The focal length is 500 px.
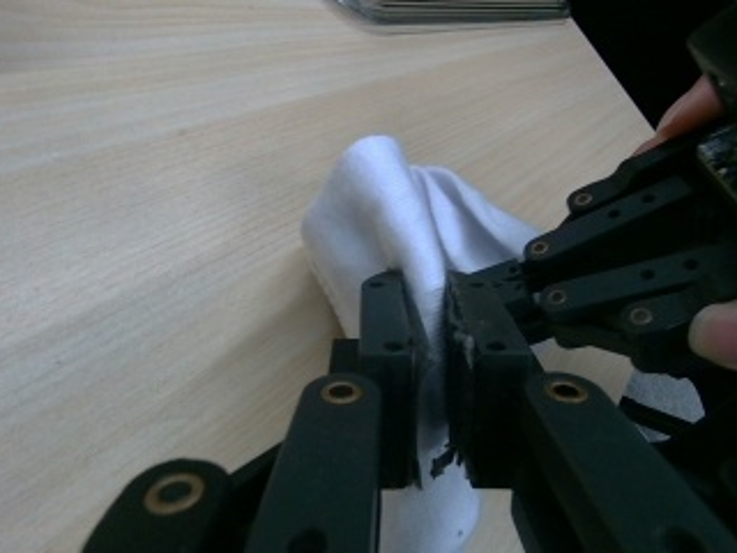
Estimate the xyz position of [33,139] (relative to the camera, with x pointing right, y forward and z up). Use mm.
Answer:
(-90, 135, 37)

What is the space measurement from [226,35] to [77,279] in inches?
4.52

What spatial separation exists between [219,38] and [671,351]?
18.3 centimetres

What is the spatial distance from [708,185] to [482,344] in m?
0.106

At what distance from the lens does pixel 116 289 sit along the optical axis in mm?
131

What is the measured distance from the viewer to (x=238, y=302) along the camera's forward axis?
0.488 ft

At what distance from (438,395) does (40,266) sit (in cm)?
10.2

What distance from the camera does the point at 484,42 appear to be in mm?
318

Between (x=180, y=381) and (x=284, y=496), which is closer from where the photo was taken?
(x=284, y=496)

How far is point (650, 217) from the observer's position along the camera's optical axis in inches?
5.59

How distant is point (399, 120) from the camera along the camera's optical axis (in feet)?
0.758

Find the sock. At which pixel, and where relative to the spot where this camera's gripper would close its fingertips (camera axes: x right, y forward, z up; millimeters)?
[390,194], offset (-3, 2, 13)

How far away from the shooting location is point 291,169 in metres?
0.182

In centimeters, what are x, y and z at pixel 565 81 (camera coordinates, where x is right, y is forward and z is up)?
(14.7, 36.7, 14.5)

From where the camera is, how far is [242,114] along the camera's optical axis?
180mm

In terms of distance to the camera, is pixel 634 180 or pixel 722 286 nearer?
pixel 722 286

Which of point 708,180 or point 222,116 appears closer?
point 708,180

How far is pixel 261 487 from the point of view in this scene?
0.064m
